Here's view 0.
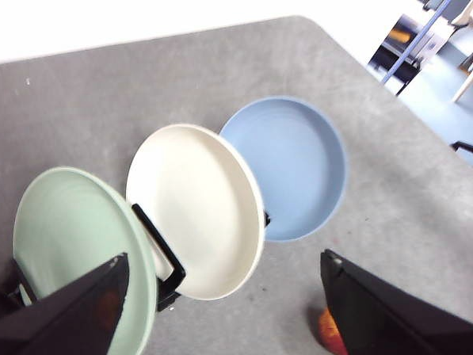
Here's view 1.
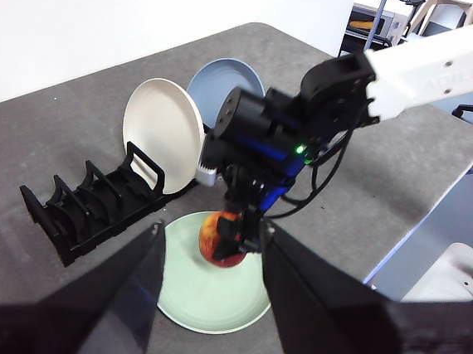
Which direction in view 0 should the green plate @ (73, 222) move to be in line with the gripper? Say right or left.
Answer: right
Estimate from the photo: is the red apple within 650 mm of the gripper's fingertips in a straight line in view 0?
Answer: yes
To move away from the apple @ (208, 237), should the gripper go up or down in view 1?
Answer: up
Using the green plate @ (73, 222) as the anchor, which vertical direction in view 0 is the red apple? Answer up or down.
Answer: down
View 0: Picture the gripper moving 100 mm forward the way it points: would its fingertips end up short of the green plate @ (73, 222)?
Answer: yes
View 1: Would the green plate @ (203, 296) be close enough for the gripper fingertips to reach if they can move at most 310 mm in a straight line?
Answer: no
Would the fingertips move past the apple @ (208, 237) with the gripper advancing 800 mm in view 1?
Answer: yes
